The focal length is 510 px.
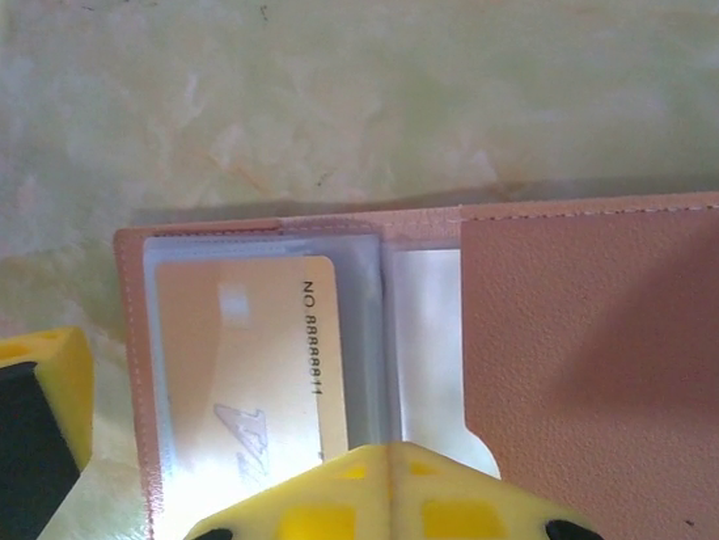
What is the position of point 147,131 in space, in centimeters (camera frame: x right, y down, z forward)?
(-5.9, -3.9, 14.4)

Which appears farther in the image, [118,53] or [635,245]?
[118,53]

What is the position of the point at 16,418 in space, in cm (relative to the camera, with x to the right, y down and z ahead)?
(-7.9, 3.4, 11.9)

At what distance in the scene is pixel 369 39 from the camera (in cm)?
10.7

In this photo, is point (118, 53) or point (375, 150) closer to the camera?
point (375, 150)

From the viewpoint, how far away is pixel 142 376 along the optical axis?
148 millimetres

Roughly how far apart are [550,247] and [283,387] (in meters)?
0.068

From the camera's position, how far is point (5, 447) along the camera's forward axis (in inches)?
4.64

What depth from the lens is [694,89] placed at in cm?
8.0

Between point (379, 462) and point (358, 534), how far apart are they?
0.020 meters

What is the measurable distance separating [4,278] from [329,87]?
0.497ft

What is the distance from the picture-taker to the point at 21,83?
172mm

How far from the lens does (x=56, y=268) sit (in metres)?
0.173

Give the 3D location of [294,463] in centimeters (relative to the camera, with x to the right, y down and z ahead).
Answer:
(-1.5, 4.6, 12.1)

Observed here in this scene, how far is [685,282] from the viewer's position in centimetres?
8.0

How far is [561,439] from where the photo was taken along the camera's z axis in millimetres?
91

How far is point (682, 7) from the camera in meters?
0.079

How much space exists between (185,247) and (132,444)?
2.90 inches

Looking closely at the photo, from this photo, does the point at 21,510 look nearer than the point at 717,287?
No

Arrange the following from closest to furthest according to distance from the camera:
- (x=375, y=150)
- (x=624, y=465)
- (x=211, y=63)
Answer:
(x=624, y=465), (x=375, y=150), (x=211, y=63)

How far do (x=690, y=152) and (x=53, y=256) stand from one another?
0.599 ft

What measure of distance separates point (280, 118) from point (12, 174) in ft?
0.389

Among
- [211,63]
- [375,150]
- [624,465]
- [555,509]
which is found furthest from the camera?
[211,63]
